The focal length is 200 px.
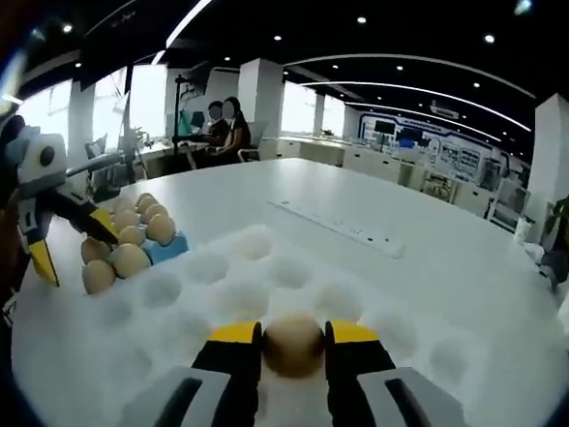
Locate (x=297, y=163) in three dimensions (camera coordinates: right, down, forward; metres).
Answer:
(0.061, -0.240, 0.952)

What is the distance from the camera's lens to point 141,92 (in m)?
2.86

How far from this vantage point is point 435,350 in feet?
0.31

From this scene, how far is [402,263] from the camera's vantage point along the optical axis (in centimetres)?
25.2

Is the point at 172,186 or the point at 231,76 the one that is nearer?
the point at 172,186

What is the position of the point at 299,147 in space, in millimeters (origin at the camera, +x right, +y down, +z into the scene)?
(225, -1017, 3039)

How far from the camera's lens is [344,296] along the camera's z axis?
0.16 m

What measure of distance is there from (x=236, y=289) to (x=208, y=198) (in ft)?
1.07

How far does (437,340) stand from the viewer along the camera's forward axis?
102 mm

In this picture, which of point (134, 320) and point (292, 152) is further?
point (292, 152)

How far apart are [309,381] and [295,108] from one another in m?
6.17

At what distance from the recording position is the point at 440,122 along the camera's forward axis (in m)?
4.80

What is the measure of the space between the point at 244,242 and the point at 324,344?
0.15 metres

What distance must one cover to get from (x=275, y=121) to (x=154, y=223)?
178.89 inches

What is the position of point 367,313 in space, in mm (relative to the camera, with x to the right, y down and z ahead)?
(65, 78, 138)

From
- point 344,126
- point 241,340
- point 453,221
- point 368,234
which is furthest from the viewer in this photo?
point 344,126

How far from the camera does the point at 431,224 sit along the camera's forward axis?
398mm

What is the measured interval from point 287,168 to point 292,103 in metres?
5.39

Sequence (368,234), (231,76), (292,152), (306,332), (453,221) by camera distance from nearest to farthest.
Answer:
1. (306,332)
2. (368,234)
3. (453,221)
4. (292,152)
5. (231,76)

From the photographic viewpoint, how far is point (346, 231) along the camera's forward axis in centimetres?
33.5

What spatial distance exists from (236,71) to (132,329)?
558.7 centimetres

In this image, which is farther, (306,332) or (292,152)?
(292,152)

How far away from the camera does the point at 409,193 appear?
0.66 meters
